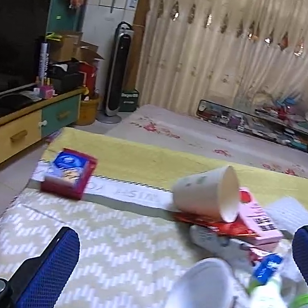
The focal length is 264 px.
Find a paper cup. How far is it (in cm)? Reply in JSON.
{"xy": [209, 194], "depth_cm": 34.6}
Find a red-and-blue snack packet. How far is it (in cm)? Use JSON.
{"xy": [70, 172], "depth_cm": 37.6}
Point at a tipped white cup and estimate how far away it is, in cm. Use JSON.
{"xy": [202, 305], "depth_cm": 21.5}
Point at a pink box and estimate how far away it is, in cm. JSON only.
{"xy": [260, 219], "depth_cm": 37.1}
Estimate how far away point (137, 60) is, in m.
2.73
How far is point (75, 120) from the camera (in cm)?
211.8
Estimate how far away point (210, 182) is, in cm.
35.3
